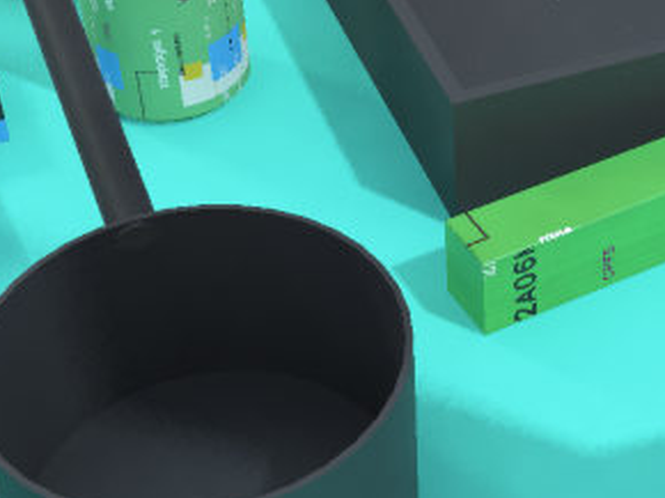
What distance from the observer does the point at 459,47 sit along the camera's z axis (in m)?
1.00

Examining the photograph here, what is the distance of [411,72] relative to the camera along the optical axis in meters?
0.90

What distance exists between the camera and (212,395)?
80.9 centimetres

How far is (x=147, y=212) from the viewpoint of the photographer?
767 mm

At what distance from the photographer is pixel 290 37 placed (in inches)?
40.18

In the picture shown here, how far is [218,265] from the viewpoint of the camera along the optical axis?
0.78m

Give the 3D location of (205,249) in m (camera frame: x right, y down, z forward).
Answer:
(-0.053, 0.000, 0.776)

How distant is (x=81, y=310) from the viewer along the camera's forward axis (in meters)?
0.77

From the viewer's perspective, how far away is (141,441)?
2.597 feet

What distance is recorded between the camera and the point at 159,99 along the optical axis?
953 mm

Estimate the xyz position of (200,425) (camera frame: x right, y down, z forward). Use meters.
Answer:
(-0.056, 0.076, 0.796)

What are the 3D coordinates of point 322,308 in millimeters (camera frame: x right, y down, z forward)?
(-4, 25, 777)
